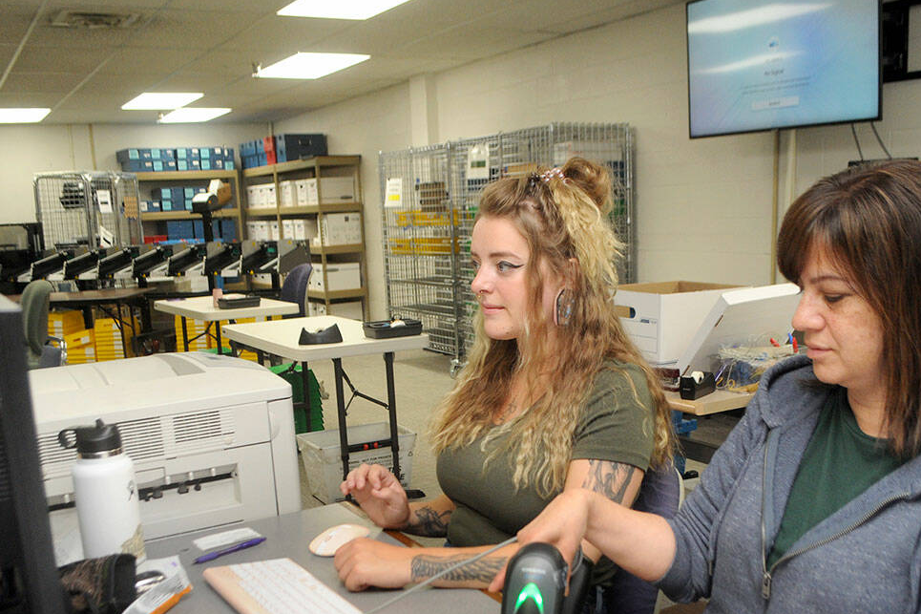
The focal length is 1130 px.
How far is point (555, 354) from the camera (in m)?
1.825
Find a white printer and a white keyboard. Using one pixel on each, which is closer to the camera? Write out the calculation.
White printer: at (174, 437), depth: about 175.9 cm
White keyboard: at (296, 611), depth: about 144.5 cm
Compare the depths: 144.5 < 175.9
Closer to the camera: white keyboard
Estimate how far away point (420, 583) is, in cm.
149.0
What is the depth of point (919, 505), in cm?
131.8
